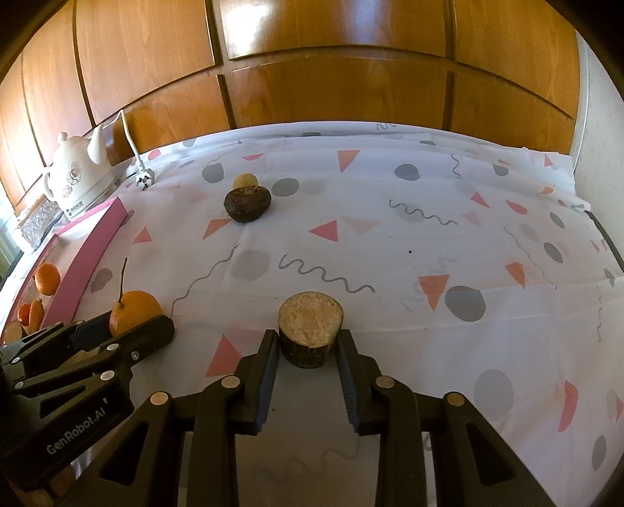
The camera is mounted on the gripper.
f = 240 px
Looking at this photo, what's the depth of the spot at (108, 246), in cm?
Roughly 20.8 cm
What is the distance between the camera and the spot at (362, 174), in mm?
Roughly 248 mm
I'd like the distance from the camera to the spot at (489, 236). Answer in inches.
Roughly 6.8 in
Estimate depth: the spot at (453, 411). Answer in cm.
Roughly 5.7 cm
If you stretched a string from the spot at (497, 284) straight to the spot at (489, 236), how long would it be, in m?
Roughly 0.061 m
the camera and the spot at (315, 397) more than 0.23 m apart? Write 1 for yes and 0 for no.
0
